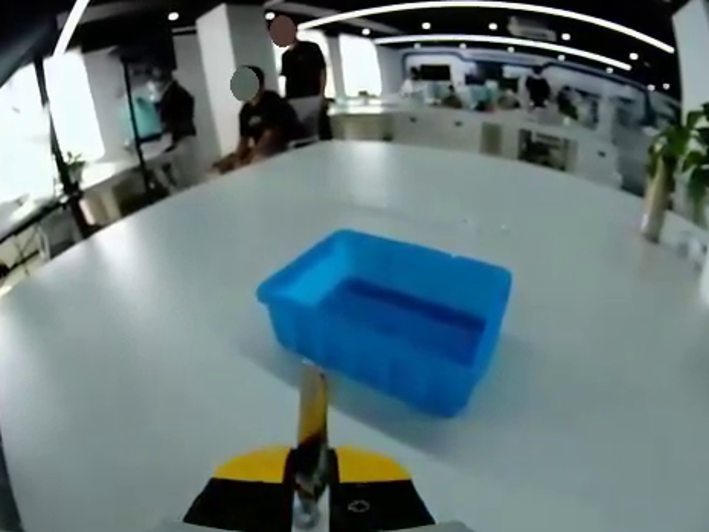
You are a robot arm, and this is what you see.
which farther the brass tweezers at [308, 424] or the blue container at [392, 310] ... blue container
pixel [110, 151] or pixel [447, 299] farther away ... pixel [110, 151]
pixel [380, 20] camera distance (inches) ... 172
